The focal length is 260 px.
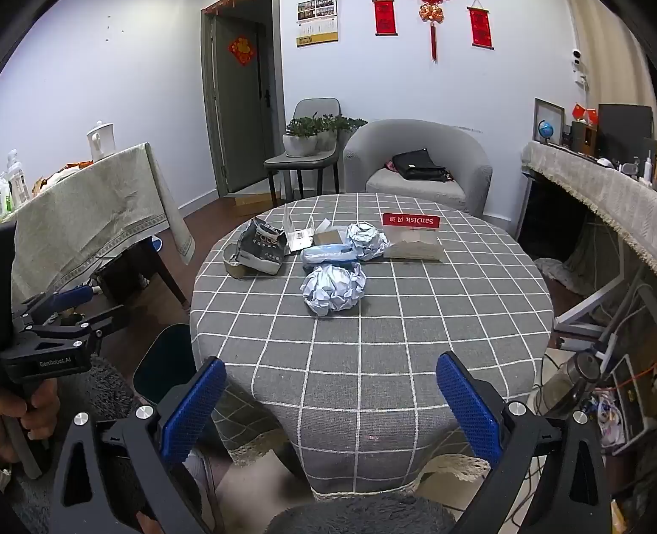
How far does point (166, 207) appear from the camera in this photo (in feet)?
2.252

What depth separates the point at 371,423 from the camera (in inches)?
5.99

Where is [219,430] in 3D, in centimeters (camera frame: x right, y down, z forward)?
(-13.9, 20.5, 26.1)

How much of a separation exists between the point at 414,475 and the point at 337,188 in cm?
183.2

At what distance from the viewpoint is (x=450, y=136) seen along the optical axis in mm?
1261

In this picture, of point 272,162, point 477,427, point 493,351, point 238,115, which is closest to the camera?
point 477,427

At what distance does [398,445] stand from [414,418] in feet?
0.074

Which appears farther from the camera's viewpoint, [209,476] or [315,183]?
[315,183]

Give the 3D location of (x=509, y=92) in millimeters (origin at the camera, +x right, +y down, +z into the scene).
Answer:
(1119, -1114, 1057)

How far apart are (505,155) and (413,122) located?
64.3cm

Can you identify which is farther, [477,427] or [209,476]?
[209,476]

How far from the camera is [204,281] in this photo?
0.302m

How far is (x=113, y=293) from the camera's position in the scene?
103.2 cm

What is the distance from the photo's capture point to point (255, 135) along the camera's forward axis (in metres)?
2.580

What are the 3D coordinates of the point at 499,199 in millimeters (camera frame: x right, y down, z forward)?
(1159, -479, 1462)

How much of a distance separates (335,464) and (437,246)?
263mm

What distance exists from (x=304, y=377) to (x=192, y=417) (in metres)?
0.119

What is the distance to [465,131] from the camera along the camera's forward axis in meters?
1.337

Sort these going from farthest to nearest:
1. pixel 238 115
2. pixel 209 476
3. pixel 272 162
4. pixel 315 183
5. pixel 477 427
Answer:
pixel 238 115 > pixel 315 183 > pixel 272 162 > pixel 209 476 > pixel 477 427

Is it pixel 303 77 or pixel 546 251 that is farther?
pixel 303 77

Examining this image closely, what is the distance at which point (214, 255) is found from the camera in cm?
35.3

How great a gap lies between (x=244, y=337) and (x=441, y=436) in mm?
186

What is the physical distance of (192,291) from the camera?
114.9 centimetres
